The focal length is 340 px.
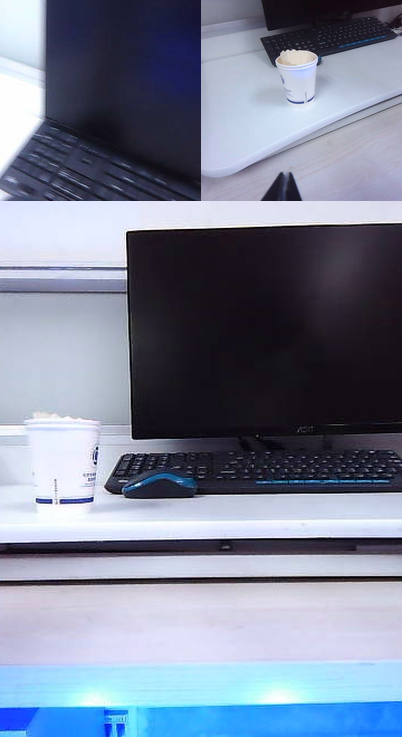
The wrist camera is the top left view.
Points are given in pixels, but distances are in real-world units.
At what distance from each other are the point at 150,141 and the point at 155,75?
4.51 inches

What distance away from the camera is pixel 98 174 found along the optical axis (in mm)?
555

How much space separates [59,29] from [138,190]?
0.884 ft

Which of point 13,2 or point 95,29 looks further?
point 13,2

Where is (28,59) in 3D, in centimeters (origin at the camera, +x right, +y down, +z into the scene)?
(-14.5, -8.2, 68.2)

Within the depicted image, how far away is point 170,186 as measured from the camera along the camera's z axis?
536 millimetres

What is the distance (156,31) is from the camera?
39.0 cm

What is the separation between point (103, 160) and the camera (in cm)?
56.9

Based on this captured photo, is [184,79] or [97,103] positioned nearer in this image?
[184,79]

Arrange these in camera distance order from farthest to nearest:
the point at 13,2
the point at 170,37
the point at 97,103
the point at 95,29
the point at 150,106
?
the point at 13,2 > the point at 97,103 > the point at 150,106 > the point at 95,29 > the point at 170,37

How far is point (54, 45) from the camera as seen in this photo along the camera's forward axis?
0.47 m

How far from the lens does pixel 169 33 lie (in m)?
0.39

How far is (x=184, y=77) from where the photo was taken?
1.340 ft

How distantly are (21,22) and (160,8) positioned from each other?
345mm

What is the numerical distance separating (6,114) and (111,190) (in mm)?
298

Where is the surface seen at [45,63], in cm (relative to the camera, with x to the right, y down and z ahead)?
(-8.2, -5.5, 50.5)

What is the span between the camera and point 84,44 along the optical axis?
0.45m

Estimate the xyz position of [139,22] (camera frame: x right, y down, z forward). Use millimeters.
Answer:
(46, -91, 394)

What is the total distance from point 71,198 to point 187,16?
0.32 meters

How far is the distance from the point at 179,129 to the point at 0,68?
411 millimetres

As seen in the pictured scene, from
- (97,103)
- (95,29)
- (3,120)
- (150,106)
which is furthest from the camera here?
(3,120)

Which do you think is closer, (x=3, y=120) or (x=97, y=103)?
(x=97, y=103)

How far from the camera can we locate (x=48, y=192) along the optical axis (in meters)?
0.54
